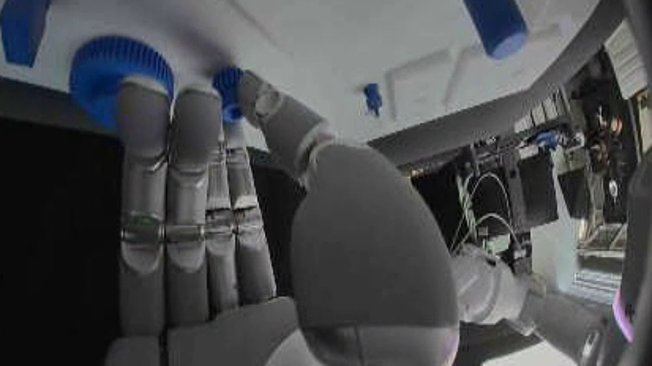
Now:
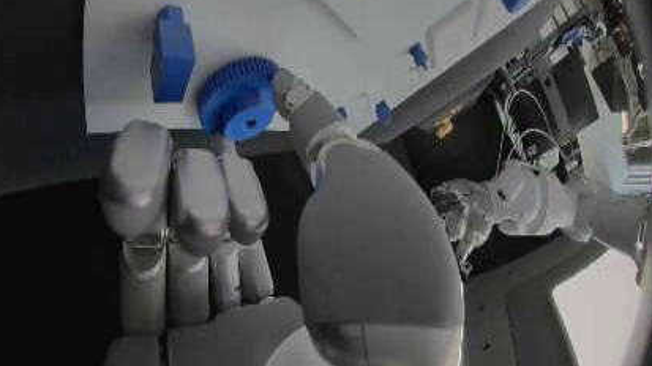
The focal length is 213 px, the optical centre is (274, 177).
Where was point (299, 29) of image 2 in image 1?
[200, 14]
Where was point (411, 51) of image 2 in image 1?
[365, 90]
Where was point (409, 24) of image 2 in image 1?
[364, 59]
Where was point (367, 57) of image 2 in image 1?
[304, 79]
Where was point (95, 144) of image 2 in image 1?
[3, 87]
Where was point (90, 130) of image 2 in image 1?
out of view
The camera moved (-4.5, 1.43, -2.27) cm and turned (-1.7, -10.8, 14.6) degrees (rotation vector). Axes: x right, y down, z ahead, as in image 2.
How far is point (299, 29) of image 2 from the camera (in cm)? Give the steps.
Same point in image 1: (200, 14)
Lens distortion: too large to triangulate
Depth ~ 10.9 cm
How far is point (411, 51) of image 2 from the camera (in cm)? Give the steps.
Same point in image 1: (365, 90)
Lens distortion: too large to triangulate
Depth ~ 16.4 cm
